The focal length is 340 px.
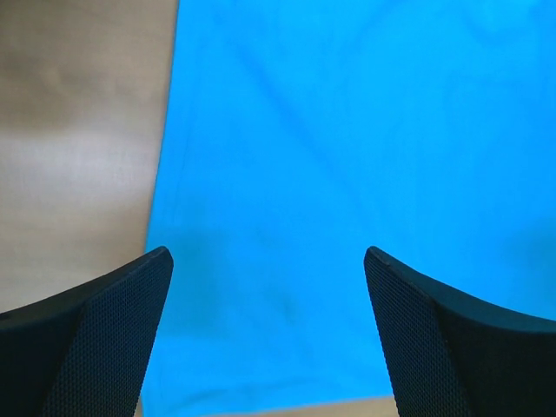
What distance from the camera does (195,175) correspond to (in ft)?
0.828

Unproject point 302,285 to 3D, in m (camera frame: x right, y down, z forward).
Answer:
(0.019, 0.061, 0.285)

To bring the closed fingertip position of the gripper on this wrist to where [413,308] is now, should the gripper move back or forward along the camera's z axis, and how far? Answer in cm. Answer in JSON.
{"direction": "back", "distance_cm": 5.4}

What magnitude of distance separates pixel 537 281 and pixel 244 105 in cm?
37.8

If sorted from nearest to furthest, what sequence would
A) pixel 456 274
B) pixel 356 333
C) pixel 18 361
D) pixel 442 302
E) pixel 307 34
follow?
pixel 18 361, pixel 442 302, pixel 307 34, pixel 356 333, pixel 456 274

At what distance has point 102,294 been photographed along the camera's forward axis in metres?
0.094

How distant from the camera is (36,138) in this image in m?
0.219

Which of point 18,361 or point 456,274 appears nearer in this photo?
point 18,361

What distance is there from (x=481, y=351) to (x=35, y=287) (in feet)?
0.844

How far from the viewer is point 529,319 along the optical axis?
0.241 feet

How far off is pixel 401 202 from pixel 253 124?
0.154 m

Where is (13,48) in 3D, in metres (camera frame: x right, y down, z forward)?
(-0.168, -0.104, 0.213)

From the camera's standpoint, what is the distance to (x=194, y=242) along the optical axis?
25.4 centimetres

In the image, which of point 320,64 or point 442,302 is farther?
point 320,64

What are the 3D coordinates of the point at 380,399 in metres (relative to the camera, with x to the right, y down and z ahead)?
(0.095, 0.177, 0.320)

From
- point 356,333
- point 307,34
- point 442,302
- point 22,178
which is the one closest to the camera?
point 442,302

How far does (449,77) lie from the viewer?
0.326 m

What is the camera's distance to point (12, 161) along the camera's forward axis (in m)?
0.215

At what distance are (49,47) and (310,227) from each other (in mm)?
222

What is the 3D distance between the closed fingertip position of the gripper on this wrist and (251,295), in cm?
13.2

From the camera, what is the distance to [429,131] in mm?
321

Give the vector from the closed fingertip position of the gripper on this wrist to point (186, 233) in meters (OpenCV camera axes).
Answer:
(-0.063, -0.003, 0.103)

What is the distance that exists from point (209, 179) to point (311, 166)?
3.32 inches

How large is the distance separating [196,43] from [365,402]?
339 mm

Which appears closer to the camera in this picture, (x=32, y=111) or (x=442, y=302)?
(x=442, y=302)

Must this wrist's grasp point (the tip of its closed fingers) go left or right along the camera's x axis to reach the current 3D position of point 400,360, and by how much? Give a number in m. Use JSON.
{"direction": "right", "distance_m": 0.044}

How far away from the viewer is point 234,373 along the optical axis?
0.885 ft
